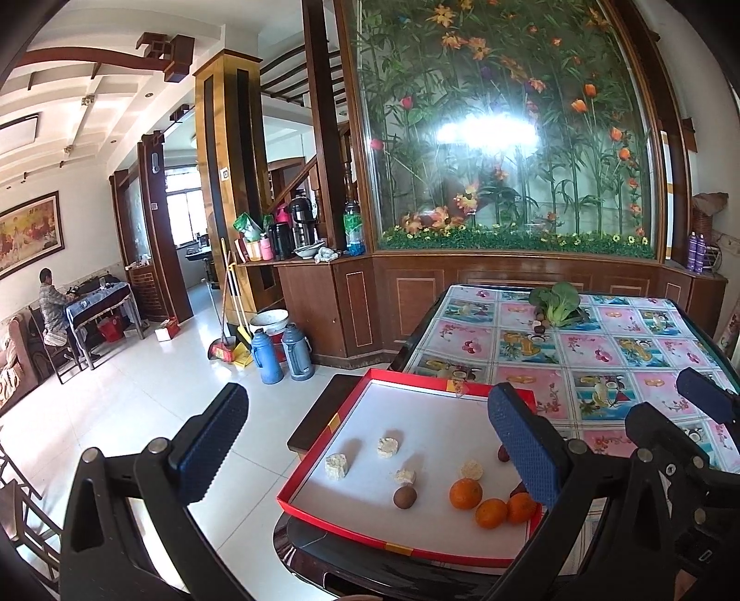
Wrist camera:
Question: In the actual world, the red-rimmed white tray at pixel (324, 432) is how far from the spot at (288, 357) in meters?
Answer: 1.39 metres

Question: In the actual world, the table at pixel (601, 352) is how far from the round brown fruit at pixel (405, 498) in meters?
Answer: 0.46 metres

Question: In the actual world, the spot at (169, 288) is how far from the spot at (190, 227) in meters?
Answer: 1.84 metres

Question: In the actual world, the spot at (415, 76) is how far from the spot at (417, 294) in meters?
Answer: 1.21 metres

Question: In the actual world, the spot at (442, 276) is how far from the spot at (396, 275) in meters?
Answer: 0.25 metres

